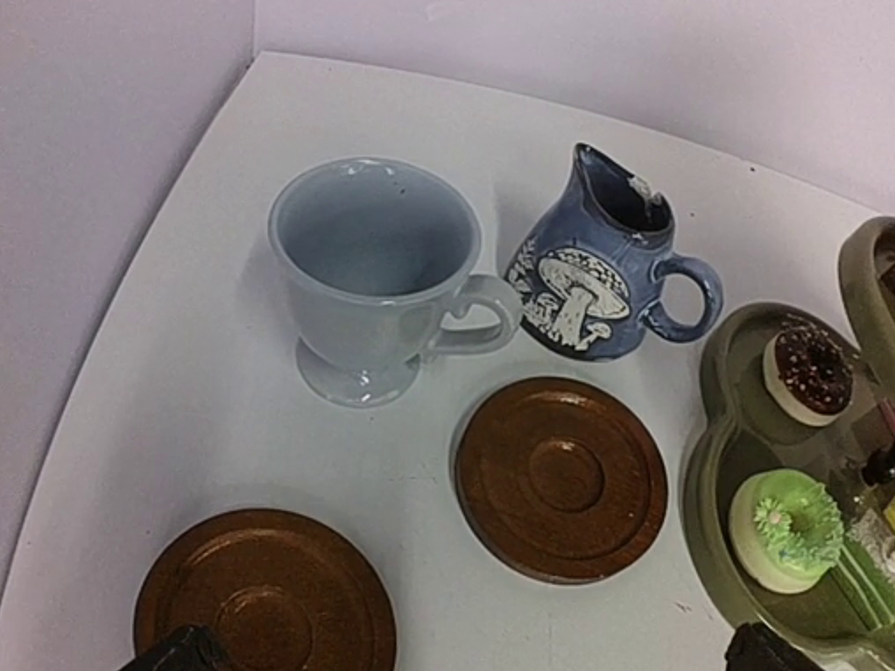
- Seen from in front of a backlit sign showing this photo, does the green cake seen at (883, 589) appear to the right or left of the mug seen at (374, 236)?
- Right.
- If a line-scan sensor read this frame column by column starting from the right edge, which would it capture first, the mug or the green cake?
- The green cake.
